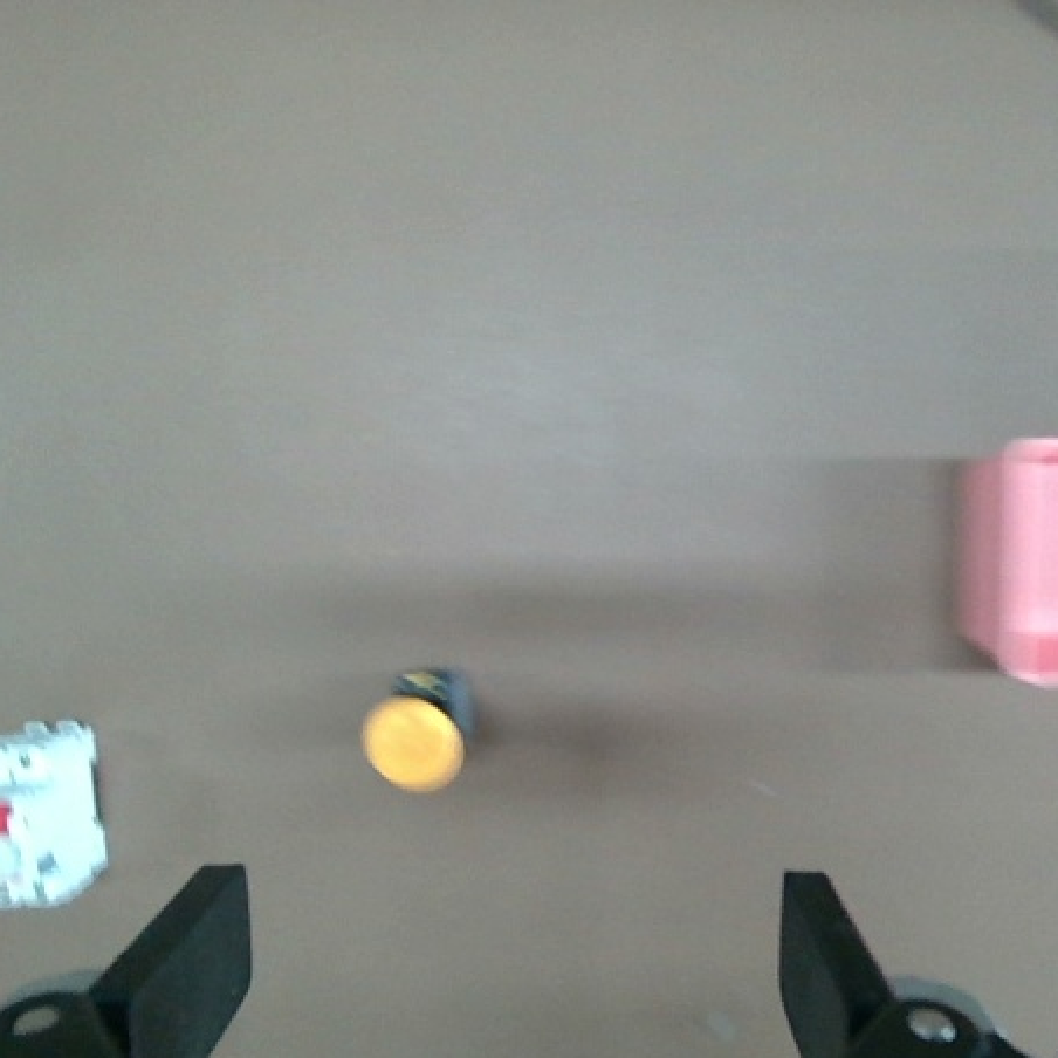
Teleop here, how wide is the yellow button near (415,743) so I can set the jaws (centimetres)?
roughly 4.5 cm
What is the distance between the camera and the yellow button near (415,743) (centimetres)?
roughly 38.8 cm
